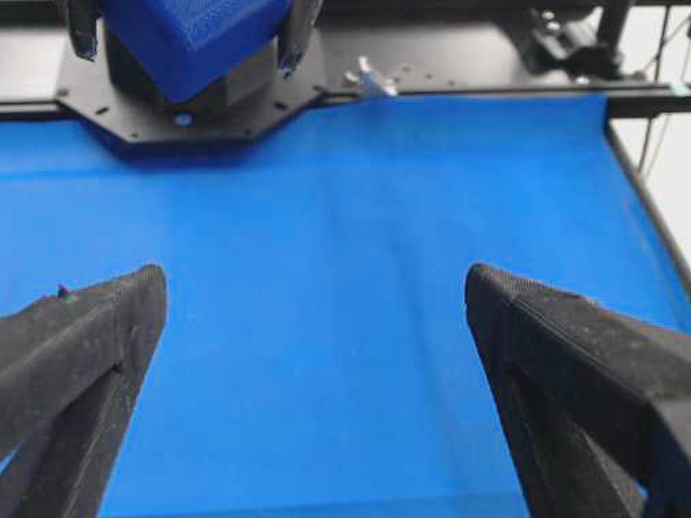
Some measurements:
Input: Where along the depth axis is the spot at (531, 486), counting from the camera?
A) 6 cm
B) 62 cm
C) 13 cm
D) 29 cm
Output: C) 13 cm
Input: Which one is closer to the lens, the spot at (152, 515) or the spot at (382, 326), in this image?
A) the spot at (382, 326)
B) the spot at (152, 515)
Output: B) the spot at (152, 515)
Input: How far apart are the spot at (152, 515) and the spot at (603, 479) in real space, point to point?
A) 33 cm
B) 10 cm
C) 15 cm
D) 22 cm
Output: A) 33 cm
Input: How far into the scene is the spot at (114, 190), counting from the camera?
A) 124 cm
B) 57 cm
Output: B) 57 cm
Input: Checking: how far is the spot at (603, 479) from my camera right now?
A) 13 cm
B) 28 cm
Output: A) 13 cm
